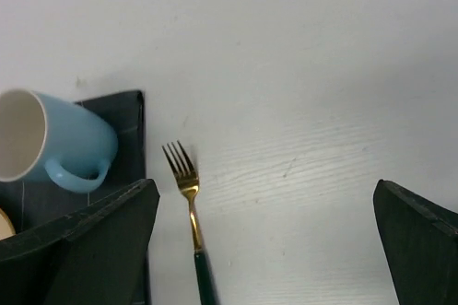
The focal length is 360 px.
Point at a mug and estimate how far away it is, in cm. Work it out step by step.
Pixel: (50, 140)
Edges: (39, 180), (55, 98)
Apparent size = √((55 − 39)² + (180 − 98)²) = 84 px
Physical size ≈ 7.2 cm
Distance = focal length × physical size / apparent size = 360 × 7.2 / 84 = 30.9 cm
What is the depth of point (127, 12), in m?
0.42
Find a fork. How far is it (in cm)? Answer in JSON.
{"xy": [181, 165], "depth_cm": 36.3}
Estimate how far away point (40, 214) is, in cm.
41.1
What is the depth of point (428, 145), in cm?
29.5
